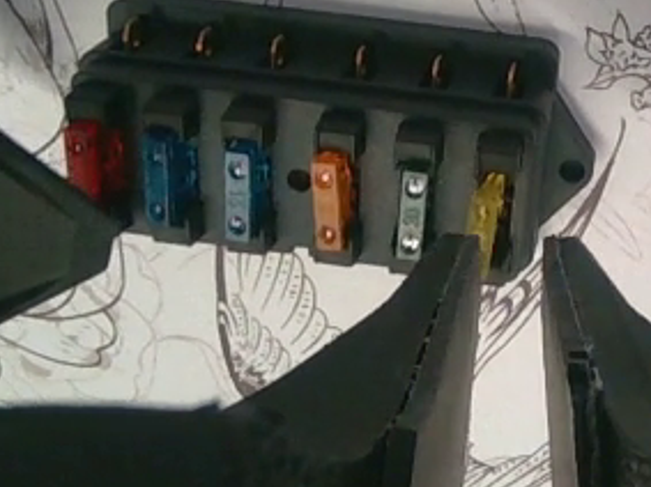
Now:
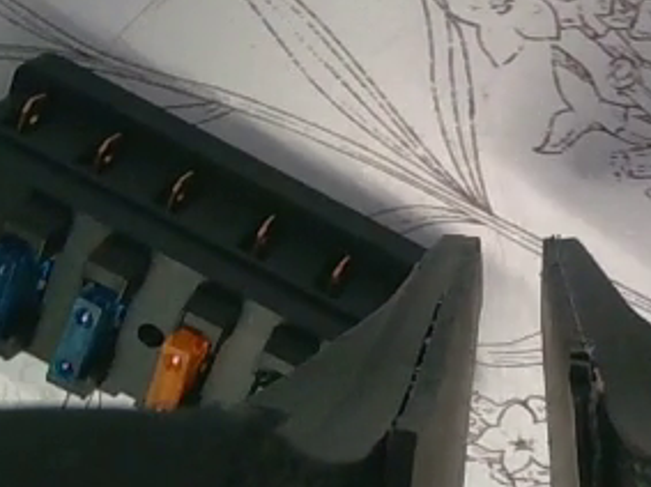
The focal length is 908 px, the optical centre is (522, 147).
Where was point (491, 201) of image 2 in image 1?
out of view
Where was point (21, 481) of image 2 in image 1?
on the gripper
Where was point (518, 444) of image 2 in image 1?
out of view
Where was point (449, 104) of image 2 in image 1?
out of view
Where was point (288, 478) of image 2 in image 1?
on the gripper
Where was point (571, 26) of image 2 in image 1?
out of view
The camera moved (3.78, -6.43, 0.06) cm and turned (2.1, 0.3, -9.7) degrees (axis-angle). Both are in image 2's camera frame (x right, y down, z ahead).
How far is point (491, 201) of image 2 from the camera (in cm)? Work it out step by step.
Match in image 1: out of view, so can't triangulate
Estimated depth ≈ 17.1 cm
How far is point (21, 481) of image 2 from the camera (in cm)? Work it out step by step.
Match in image 1: it moves with the camera, so can't triangulate
Estimated depth ≈ 3.3 cm
